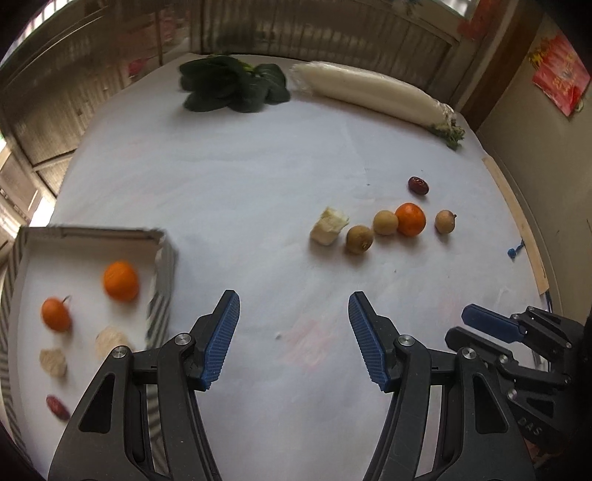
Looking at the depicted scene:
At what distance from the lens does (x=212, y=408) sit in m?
0.123

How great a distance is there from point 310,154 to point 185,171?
0.456 feet

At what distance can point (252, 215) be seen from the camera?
0.199 metres

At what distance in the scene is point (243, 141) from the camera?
0.242 m

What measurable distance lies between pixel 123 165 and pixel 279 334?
0.255 meters

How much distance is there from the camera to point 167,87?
294 mm

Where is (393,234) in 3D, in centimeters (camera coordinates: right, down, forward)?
(10.0, -0.8, 21.4)

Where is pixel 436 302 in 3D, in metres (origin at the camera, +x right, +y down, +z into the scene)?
(0.141, 0.059, 0.187)

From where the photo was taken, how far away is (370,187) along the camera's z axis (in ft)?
0.780

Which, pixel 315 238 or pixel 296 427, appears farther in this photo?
pixel 315 238

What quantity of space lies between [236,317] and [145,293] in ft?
0.312

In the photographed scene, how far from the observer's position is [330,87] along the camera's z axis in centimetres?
29.3

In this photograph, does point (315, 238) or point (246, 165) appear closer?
point (315, 238)

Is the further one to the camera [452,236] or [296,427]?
[452,236]

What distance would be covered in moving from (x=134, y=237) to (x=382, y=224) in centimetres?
21.2

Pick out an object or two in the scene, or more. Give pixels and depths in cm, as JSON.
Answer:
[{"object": "tray", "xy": [164, 259], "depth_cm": 14.2}]

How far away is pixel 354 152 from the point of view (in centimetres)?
26.2

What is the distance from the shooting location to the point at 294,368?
0.147 m
